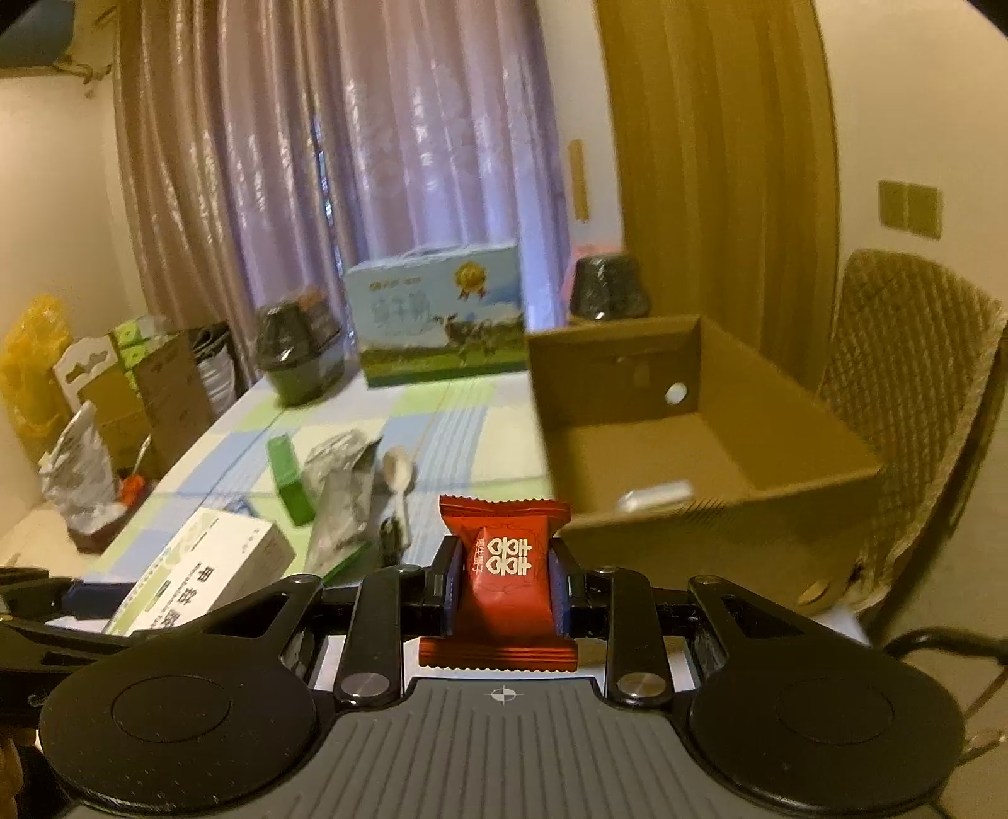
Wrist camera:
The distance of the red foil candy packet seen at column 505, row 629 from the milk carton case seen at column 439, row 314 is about 64.7 centimeters.
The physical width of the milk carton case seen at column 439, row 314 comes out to 27.0 centimeters.
